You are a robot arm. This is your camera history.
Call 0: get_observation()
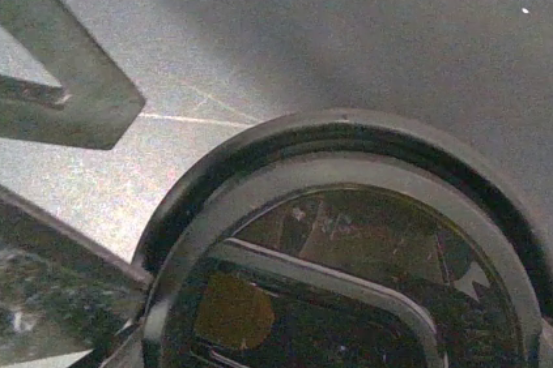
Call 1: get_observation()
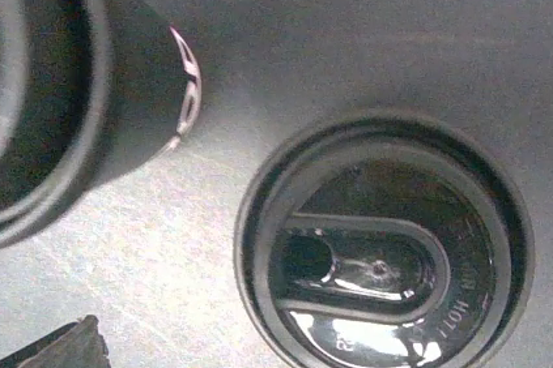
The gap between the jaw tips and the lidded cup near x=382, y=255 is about 5cm.
